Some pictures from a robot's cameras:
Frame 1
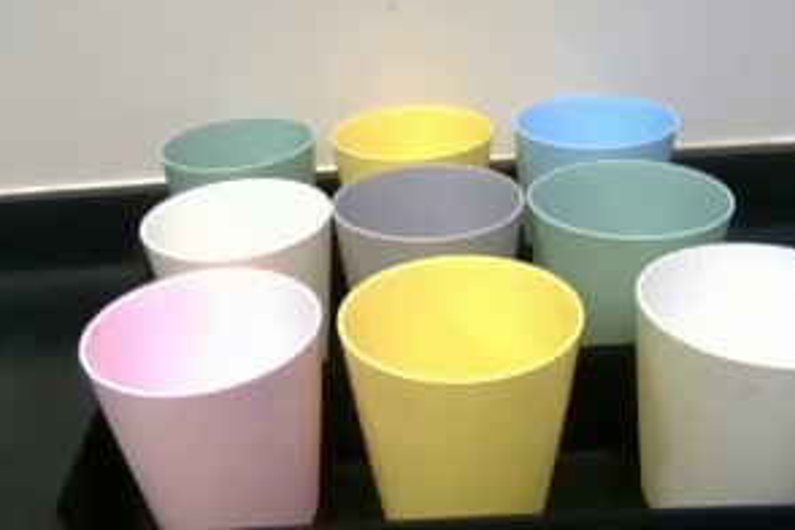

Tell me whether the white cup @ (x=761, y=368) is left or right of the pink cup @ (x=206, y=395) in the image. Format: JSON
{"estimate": "right"}

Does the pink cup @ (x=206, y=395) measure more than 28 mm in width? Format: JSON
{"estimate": true}

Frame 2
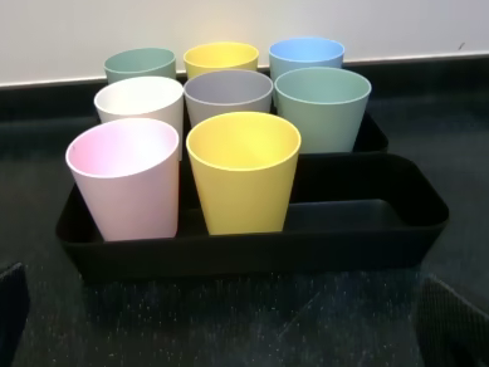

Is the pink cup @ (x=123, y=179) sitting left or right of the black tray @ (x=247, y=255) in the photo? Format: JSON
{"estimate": "left"}

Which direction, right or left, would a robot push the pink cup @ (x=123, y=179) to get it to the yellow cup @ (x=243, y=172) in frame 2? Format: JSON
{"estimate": "right"}

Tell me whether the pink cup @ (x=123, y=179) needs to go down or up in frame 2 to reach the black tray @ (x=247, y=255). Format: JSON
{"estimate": "down"}

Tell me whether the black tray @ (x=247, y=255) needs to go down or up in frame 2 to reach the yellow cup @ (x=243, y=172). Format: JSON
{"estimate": "up"}

